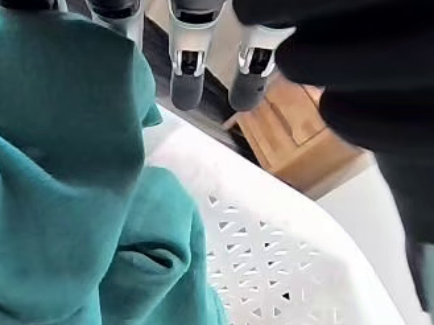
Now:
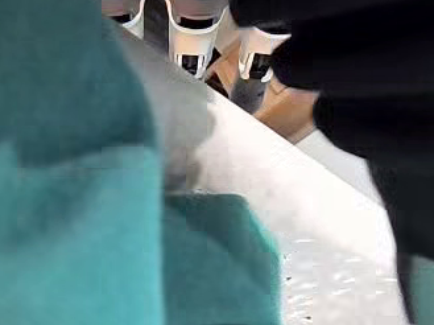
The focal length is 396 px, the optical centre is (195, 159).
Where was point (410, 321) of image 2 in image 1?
on the gripper
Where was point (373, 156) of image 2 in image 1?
on the gripper
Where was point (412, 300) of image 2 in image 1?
on the gripper
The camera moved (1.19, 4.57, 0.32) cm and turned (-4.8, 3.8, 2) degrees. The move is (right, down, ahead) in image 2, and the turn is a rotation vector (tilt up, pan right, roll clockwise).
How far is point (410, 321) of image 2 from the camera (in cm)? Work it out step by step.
Match in image 1: it moves with the camera, so can't triangulate
Depth ≈ 9.2 cm
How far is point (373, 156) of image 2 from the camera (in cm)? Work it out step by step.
Match in image 1: it moves with the camera, so can't triangulate
Depth ≈ 6.6 cm
